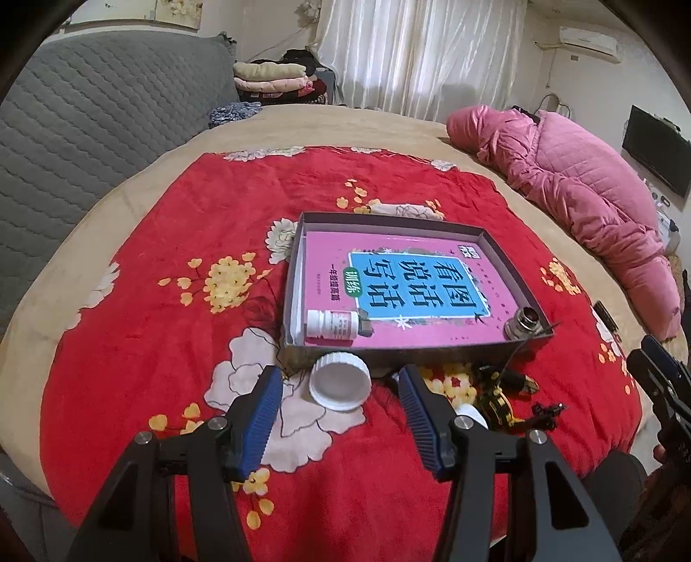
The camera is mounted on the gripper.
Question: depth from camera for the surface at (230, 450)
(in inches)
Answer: Looks like 2.6 inches.

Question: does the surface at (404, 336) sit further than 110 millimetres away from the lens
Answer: Yes.

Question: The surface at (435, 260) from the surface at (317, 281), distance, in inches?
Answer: Straight line: 6.9 inches.

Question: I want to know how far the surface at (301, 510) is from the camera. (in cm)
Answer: I'd estimate 14.8 centimetres.

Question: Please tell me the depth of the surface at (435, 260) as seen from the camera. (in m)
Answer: I'd say 0.360 metres.

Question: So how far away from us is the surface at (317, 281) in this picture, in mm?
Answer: Roughly 309 millimetres from the viewpoint.

